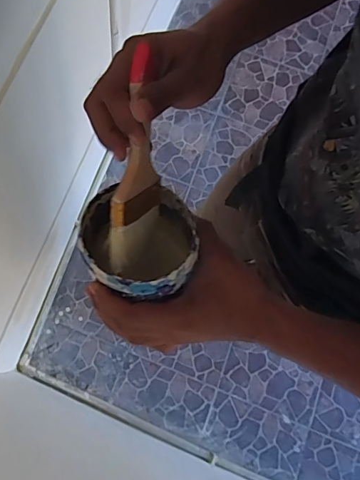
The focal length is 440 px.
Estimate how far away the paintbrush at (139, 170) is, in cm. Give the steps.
Edges: (141, 42), (123, 273)
Actual size across the view ≈ 19.2 cm
Size in the image = √((141 - 123)² + (273 - 42)²) = 232 px
Depth = focal length · actual size / size in the image = 440 · 19.2 / 232 = 36.4 cm
